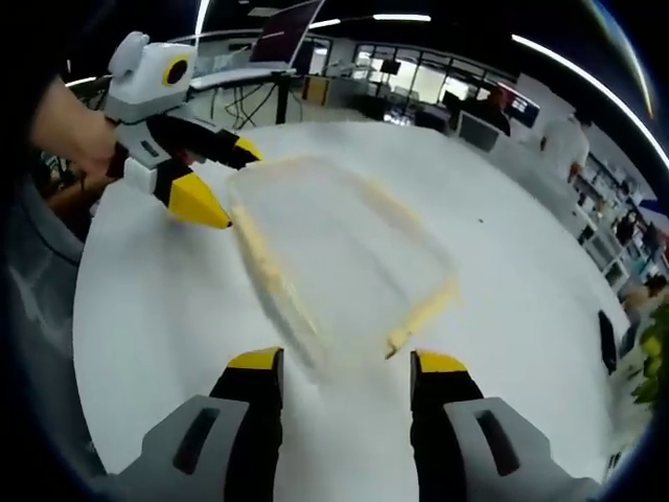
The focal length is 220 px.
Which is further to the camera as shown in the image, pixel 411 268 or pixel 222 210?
pixel 411 268

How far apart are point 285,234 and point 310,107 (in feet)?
16.141

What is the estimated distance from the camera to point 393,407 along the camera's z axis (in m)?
0.126

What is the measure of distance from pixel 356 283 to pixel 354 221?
8.8 cm

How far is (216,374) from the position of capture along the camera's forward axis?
0.118m

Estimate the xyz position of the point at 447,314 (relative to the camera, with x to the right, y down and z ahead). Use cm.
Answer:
(9.8, 5.6, 18.8)

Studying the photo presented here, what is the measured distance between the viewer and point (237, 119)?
29.32 inches

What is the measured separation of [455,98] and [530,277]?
198.65 inches

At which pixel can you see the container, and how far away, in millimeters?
[336,246], 221 millimeters

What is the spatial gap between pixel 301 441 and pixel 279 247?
16.8 cm

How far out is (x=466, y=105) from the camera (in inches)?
58.51

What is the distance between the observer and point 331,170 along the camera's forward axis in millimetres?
331

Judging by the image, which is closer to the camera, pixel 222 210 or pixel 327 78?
pixel 222 210

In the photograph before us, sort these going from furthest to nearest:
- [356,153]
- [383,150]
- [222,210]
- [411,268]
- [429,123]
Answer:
[429,123] → [383,150] → [356,153] → [411,268] → [222,210]

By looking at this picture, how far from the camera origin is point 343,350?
0.151m

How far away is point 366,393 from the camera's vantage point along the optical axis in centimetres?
13.1

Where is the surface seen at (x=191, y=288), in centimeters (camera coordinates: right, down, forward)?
(-13.1, 2.9, 15.7)

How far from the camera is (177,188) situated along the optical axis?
105 millimetres
